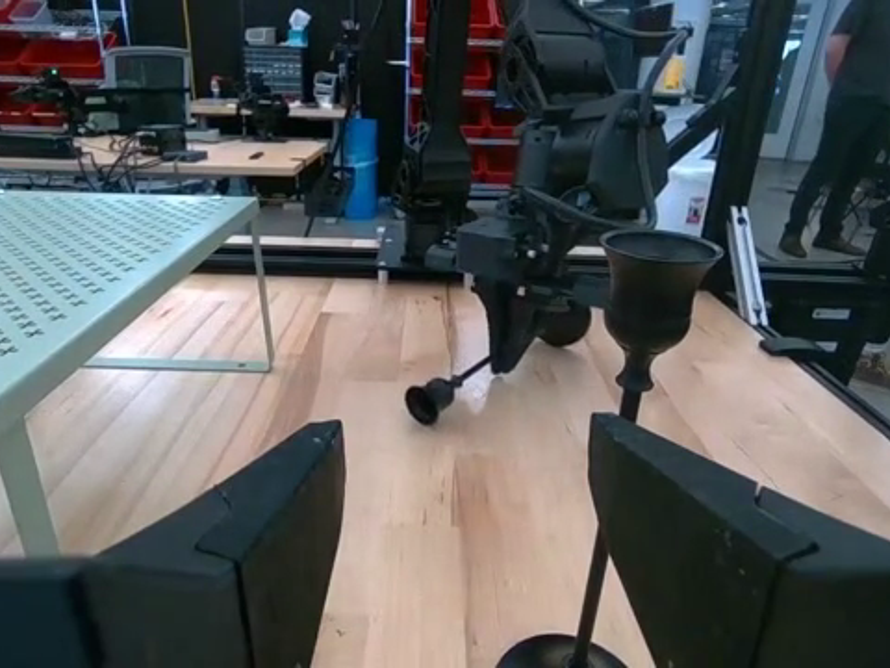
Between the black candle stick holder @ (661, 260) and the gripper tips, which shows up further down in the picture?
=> The gripper tips.
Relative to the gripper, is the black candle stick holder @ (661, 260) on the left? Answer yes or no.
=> No.
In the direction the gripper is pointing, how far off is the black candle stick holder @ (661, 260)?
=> About 5.7 cm.
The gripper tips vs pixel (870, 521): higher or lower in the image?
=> Higher.
